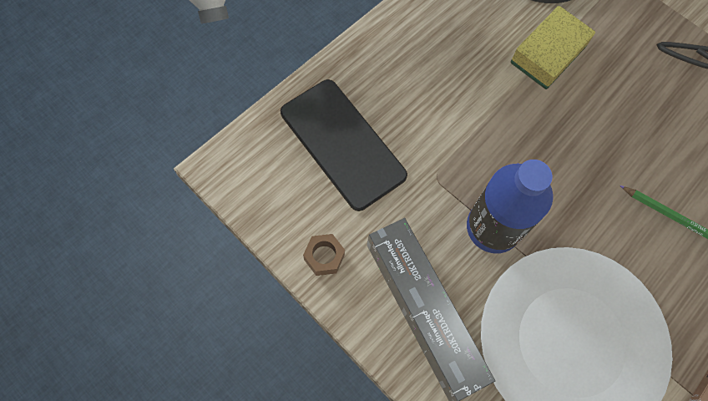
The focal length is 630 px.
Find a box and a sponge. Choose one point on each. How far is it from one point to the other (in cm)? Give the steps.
Box: pixel (429, 312), depth ≈ 62.5 cm
Sponge: pixel (552, 47), depth ≈ 74.4 cm
Gap in the image plane ≈ 33.1 cm
Depth gap = 74.4 − 62.5 = 11.9 cm
Straight-line distance = √(gap in the image plane² + depth gap²) = √(33.1² + 11.9²) = 35.2 cm
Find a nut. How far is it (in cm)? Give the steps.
Pixel: (324, 242)
Edges: (303, 257), (344, 252)
Apparent size = √((344 − 303)² + (257 − 252)²) = 41 px
Physical size ≈ 4.3 cm
Depth = focal length × physical size ÷ apparent size = 630 × 4.3 ÷ 41 = 66.1 cm
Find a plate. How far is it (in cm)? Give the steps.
Pixel: (574, 331)
Edges: (482, 324), (666, 324)
Apparent size = 666 − 482 = 184 px
Physical size ≈ 19.2 cm
Depth = focal length × physical size ÷ apparent size = 630 × 19.2 ÷ 184 = 65.7 cm
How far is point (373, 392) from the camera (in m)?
1.44
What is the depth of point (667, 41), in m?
0.79
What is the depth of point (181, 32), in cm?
174.5
